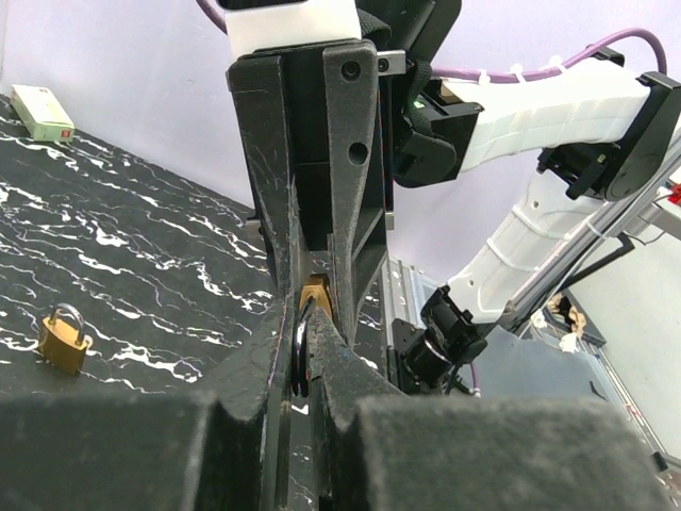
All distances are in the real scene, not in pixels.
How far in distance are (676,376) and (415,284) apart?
7.378ft

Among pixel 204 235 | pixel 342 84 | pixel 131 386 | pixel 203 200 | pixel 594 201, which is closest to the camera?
pixel 342 84

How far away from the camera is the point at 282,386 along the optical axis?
86 millimetres

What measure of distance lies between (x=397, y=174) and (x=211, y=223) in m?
0.476

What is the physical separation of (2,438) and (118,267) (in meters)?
0.581

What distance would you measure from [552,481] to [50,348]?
0.480 metres

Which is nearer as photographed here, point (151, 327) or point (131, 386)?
point (131, 386)

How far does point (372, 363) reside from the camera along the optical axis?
0.653 meters

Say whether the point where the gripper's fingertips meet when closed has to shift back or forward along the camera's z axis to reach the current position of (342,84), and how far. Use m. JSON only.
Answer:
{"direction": "forward", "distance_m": 0.036}

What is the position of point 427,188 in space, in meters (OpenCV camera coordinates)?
(0.154, -0.119, 0.841)

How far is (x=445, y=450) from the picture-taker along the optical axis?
0.032 metres

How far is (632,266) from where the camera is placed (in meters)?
2.962

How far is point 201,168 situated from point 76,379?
478mm

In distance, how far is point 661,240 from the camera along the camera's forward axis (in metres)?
2.882

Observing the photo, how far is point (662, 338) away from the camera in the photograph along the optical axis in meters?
2.583

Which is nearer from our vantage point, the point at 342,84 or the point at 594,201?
the point at 342,84

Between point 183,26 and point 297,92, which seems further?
point 183,26

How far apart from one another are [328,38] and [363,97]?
3.4 cm

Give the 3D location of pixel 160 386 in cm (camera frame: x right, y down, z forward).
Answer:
(-18.5, 13.5, 45.7)

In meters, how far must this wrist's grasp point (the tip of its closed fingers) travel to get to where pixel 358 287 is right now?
0.067

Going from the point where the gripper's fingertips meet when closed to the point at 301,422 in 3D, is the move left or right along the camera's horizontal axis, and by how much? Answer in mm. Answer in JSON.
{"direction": "left", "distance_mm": 31}

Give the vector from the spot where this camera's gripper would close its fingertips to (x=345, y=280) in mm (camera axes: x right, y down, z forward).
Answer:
(15, -9, 32)

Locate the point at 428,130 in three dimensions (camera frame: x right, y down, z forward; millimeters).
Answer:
(57, -83, 310)

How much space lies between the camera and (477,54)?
71.9cm

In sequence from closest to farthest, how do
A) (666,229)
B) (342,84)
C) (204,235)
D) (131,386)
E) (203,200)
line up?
(342,84) → (131,386) → (204,235) → (203,200) → (666,229)

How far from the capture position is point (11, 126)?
663 mm

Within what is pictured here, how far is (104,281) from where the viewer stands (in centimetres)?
52.5
